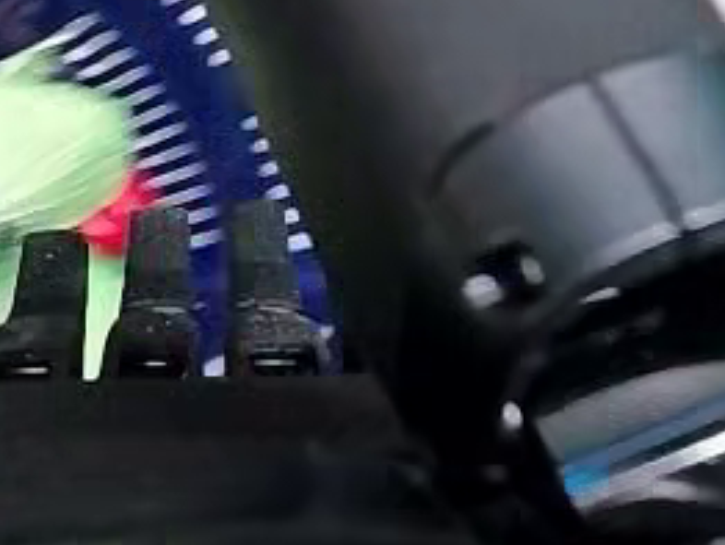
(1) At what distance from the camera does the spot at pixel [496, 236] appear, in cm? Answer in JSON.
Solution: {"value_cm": 5.7}
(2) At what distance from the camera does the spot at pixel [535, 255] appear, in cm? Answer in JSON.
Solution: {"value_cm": 5.6}
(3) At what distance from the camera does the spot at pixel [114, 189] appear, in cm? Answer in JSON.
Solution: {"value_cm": 48.2}
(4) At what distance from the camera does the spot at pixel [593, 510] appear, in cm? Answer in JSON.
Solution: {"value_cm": 6.3}
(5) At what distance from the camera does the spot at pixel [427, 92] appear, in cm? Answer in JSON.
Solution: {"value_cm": 5.8}
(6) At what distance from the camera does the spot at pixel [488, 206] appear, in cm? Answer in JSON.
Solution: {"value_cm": 5.7}
